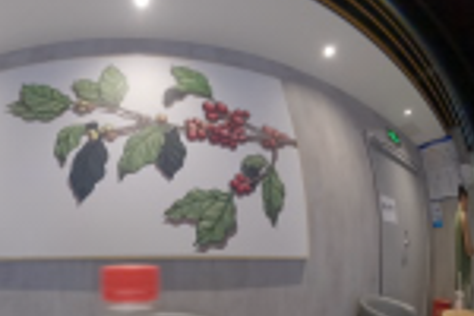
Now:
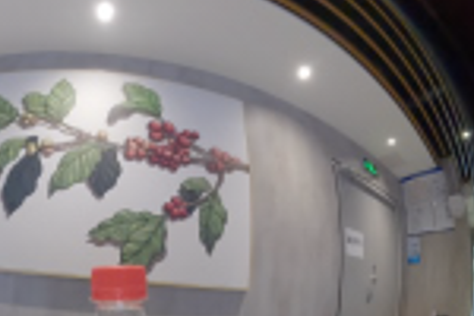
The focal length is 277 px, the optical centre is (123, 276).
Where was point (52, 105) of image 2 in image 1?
[105, 91]
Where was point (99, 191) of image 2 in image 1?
[168, 172]
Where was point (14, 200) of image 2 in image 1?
[83, 187]
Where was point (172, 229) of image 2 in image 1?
[240, 204]
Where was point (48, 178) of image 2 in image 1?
[116, 162]
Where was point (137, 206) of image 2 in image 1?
[206, 185]
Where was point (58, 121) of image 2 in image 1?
[115, 106]
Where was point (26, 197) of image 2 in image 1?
[96, 182]
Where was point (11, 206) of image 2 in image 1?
[81, 193]
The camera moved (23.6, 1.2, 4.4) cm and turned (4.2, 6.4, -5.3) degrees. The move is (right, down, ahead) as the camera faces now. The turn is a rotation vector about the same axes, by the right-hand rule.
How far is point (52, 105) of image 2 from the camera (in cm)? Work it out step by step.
Match in image 1: (105, 91)
Lens distortion: too large to triangulate
Estimated depth ≈ 126.7 cm
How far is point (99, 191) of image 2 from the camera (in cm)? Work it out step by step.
Match in image 1: (168, 172)
Lens distortion: too large to triangulate
Estimated depth ≈ 130.1 cm
